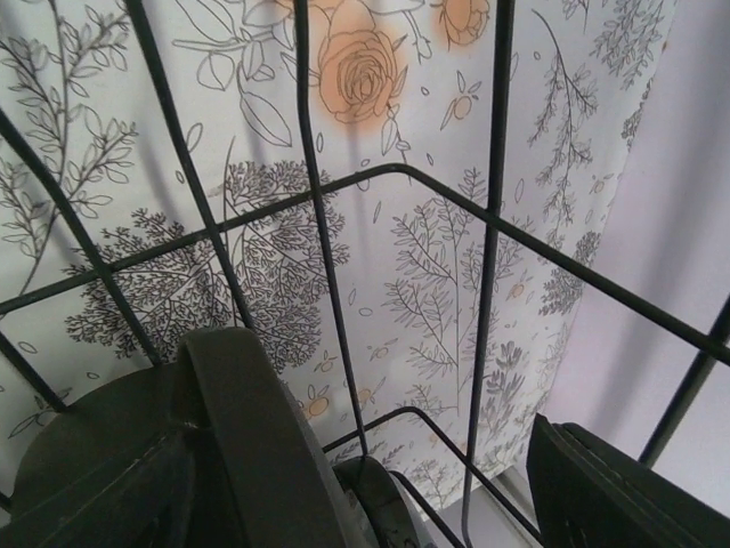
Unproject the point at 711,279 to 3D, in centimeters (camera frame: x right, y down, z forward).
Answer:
(16.1, 0.2, 22.7)

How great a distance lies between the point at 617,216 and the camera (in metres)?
0.258

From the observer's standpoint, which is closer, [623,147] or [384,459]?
[623,147]

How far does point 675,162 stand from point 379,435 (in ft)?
0.644

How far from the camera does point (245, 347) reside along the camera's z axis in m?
0.098

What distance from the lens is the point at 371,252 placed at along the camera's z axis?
0.185 meters

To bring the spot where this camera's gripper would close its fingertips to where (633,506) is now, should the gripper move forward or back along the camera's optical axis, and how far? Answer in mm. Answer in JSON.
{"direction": "back", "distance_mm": 30}

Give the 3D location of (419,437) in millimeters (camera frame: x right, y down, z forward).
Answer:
(32, 97, 289)

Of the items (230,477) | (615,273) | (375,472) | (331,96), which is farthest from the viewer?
(615,273)

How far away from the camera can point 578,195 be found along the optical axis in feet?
0.772

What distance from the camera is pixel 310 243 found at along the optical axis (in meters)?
0.168

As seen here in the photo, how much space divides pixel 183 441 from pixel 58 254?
68 mm

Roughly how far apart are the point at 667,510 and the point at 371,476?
0.126 metres

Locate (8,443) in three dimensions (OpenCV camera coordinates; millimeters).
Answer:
(-110, 52, 149)

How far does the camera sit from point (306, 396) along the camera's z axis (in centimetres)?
21.2

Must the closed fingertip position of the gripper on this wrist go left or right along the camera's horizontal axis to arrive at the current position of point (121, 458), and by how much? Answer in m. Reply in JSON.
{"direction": "left", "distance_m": 0.040}

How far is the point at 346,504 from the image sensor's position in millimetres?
81

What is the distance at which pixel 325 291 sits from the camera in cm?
18.4

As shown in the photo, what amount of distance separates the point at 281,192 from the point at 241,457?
3.60 inches

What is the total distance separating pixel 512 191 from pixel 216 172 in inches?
4.99

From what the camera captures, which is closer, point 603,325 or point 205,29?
point 205,29

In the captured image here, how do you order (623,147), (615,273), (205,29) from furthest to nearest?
(615,273) → (623,147) → (205,29)

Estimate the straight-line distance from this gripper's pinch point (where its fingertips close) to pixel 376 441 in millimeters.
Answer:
179

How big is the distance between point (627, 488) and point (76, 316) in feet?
0.458

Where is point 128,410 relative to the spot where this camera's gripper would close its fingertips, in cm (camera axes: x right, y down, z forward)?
(-6.0, -0.1, 2.5)

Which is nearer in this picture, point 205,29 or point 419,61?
point 205,29

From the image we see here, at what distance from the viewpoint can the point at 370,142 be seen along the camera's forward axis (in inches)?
6.20
